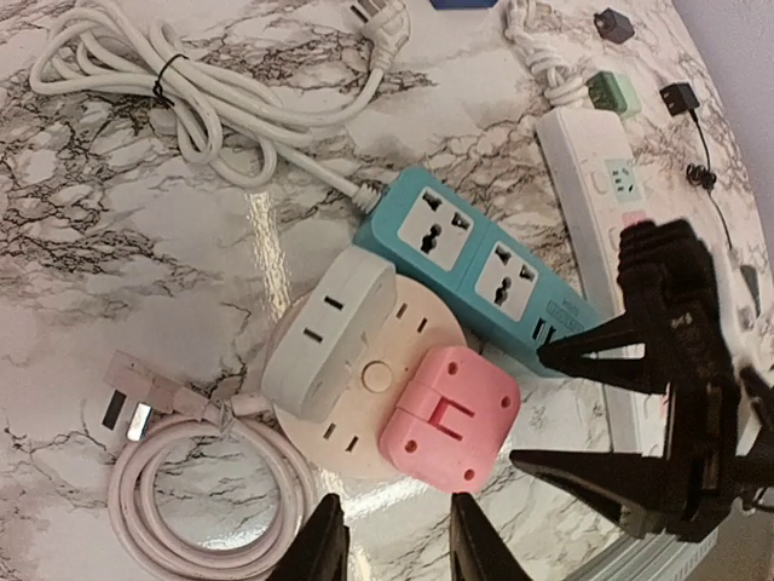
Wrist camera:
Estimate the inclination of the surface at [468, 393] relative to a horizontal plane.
1 degree
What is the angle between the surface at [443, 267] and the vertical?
89 degrees
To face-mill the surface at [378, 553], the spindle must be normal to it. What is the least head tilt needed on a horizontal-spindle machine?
90 degrees
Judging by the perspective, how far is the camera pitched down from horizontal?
70 degrees
